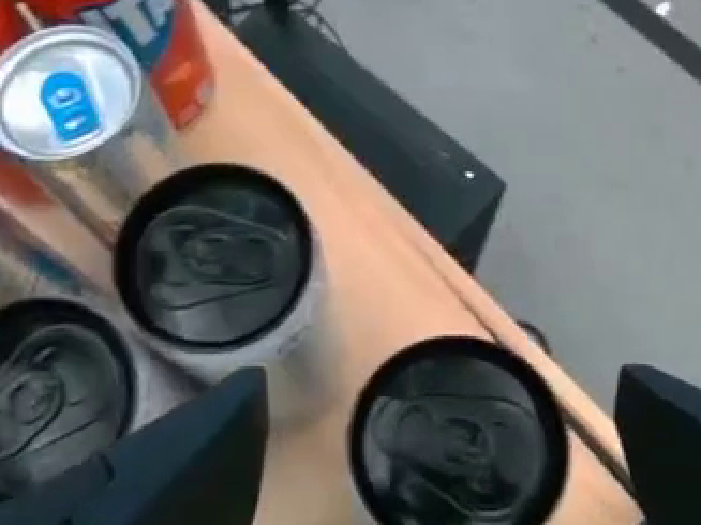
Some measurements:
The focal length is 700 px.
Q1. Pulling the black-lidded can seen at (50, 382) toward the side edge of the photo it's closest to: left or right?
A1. left

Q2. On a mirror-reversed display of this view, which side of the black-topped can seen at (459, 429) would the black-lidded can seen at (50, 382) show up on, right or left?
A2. right

